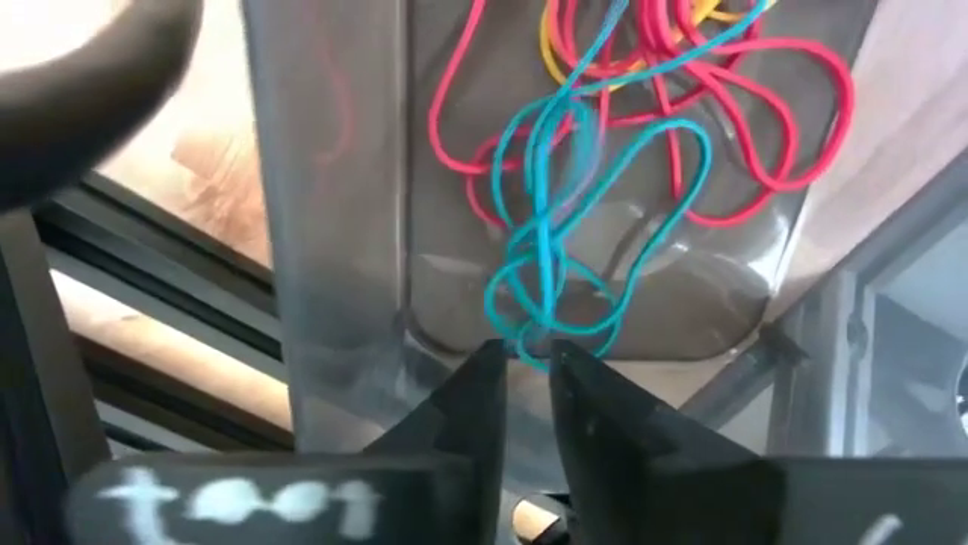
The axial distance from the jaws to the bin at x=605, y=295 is 5.1cm.
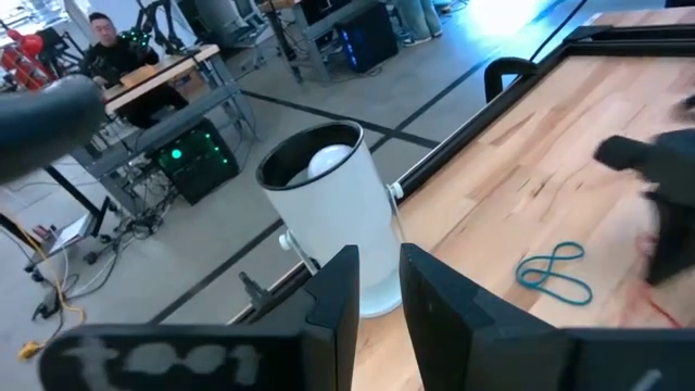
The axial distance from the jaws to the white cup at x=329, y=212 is 18.6cm.
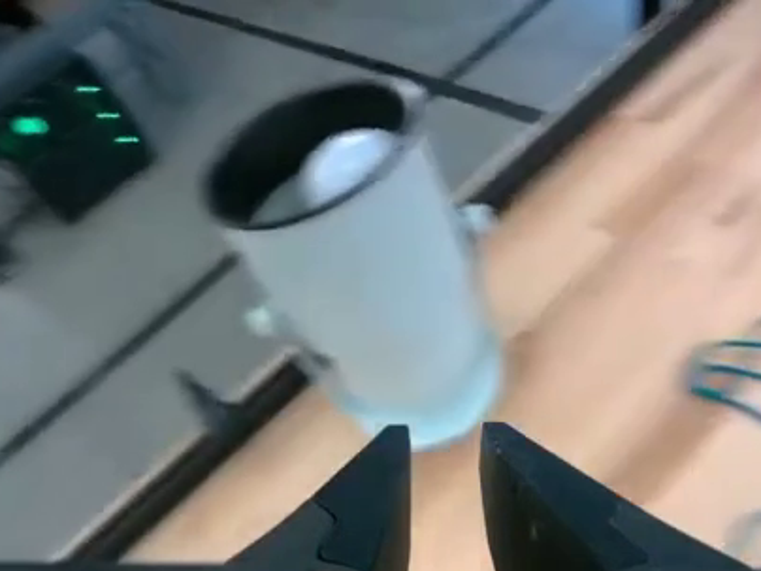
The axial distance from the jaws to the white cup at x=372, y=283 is 17.1cm.
